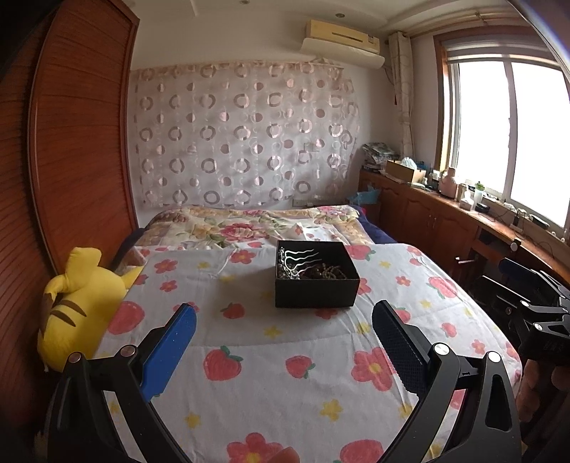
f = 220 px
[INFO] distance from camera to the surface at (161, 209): 6.5 ft
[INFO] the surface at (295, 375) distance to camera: 0.7 ft
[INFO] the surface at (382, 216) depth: 6.3 ft
